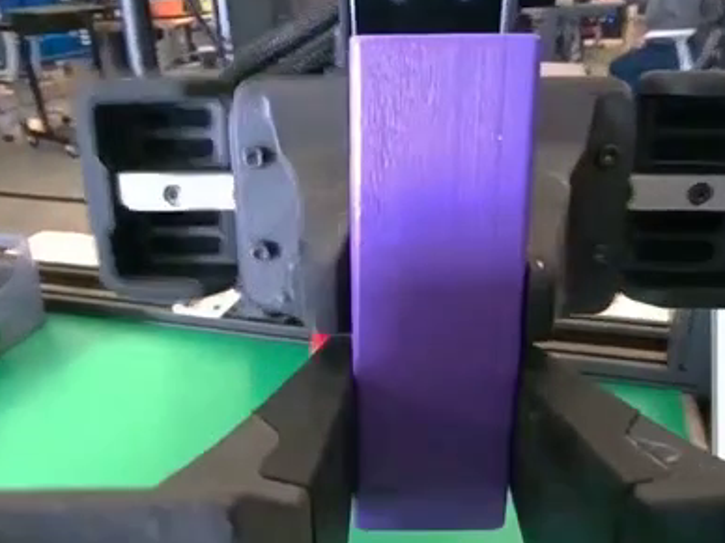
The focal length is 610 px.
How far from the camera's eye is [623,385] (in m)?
0.46

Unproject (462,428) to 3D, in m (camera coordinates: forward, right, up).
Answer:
(0.093, 0.015, -0.024)

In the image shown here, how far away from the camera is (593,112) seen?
140 mm

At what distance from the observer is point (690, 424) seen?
423mm

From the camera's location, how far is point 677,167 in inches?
6.23

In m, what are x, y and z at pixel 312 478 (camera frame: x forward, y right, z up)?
(0.064, -0.005, -0.022)

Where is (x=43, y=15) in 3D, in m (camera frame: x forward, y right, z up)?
(3.907, -2.074, 1.669)

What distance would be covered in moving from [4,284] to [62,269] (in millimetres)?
123

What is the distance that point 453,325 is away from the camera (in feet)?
0.29

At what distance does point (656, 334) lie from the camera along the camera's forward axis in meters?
0.49

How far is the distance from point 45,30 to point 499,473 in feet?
15.43

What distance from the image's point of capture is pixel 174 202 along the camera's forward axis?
16.2 centimetres

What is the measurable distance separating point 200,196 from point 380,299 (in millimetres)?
87

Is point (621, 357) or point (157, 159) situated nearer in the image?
point (157, 159)

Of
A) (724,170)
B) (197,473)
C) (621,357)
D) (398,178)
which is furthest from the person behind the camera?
(621,357)

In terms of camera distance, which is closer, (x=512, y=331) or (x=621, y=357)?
(x=512, y=331)

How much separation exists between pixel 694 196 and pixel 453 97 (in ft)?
0.35

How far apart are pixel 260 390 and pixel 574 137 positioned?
390 mm

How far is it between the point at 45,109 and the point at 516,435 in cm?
527.6

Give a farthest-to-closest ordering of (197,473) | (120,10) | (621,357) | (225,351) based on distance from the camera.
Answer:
(120,10) > (225,351) > (621,357) > (197,473)

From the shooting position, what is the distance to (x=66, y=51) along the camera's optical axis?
436.4 cm

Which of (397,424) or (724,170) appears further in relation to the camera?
(724,170)

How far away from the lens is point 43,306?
612 millimetres
